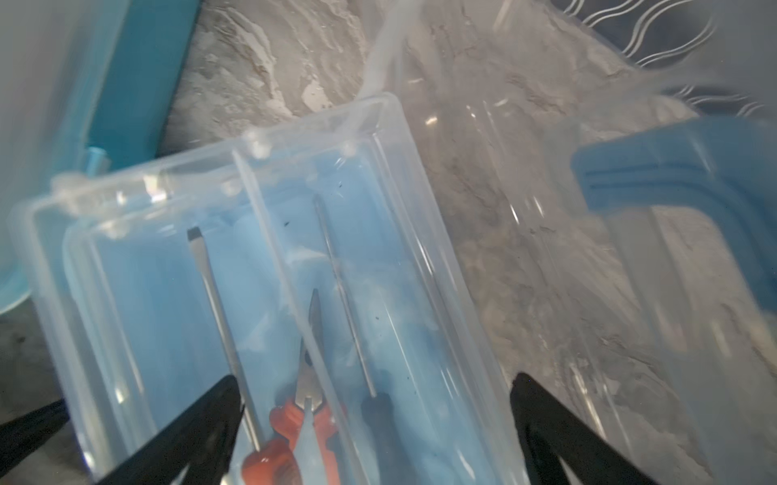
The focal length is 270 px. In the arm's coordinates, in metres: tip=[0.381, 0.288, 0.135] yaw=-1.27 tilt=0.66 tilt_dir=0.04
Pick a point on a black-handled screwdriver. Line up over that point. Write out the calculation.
Black-handled screwdriver: pixel (395, 467)
Spot straight below the gripper: (349, 336)
Offset right in the image ≈ 0.037 m
Offset up in the image ≈ -0.092 m
Image right, in the arm's axes = (cos(yaw), sin(yaw)) = (cos(-1.27), sin(-1.27)) = (0.296, -0.955)
Image up, in the arm's axes = (-sin(yaw), cos(yaw)) = (0.955, 0.296)
Move = offset right × image right + offset up × image up = 0.037 × (0.296, -0.955) + (-0.092) × (0.955, 0.296) = (-0.077, -0.063) m
New position = tip + move = (0.381, 0.288) + (-0.077, -0.063) = (0.304, 0.225) m
Distance to move = √((-0.077)² + (-0.063)²) = 0.099 m
Lined up before moving (within 0.02 m)? 0.099 ≥ 0.02, so no
